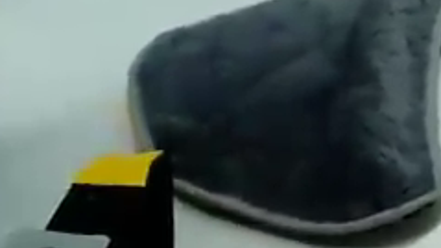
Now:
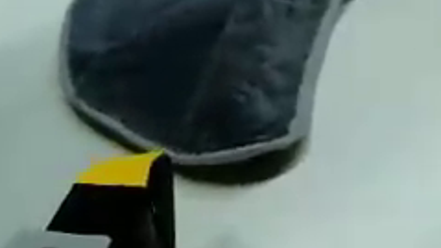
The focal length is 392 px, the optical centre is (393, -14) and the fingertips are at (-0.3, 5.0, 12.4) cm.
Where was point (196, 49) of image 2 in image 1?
[305, 113]
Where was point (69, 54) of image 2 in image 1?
[145, 125]
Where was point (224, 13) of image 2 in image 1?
[330, 76]
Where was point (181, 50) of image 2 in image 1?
[292, 117]
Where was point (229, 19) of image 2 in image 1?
[340, 81]
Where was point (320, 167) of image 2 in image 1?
out of view
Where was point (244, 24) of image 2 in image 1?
[360, 85]
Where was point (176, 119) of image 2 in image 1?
[308, 189]
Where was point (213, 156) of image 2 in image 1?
[367, 221]
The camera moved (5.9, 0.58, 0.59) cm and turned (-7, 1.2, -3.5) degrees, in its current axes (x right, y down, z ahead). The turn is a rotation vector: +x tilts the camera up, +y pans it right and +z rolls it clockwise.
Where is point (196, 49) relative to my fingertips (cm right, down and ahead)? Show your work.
Match in image 1: (305, 113)
Lens distortion: too large to triangulate
Depth by eye ≈ 19.9 cm
Right of the camera ≈ -11.1 cm
Down from the camera ≈ 3.5 cm
From the fingertips = (right, down, depth) − fingertips = (-11.1, 3.5, 19.9) − (-0.3, 5.0, 12.4) = (-10.8, -1.5, 7.5) cm
If I closed now, would that point be between the fingertips? no
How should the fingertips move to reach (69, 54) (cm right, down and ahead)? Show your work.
Match in image 1: (145, 125)
Lens distortion: too large to triangulate
Depth by eye ≈ 19.4 cm
Right of the camera ≈ -21.9 cm
Down from the camera ≈ 4.6 cm
From the fingertips = (right, down, depth) − fingertips = (-21.9, 4.6, 19.4) − (-0.3, 5.0, 12.4) = (-21.6, -0.4, 7.0) cm
If I closed now, would that point be between the fingertips? no
